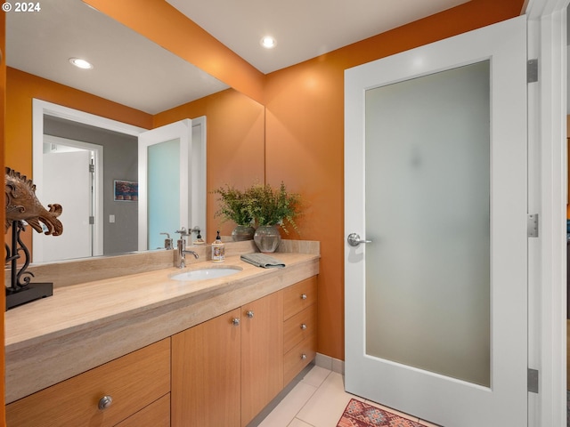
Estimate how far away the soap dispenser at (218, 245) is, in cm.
177.0
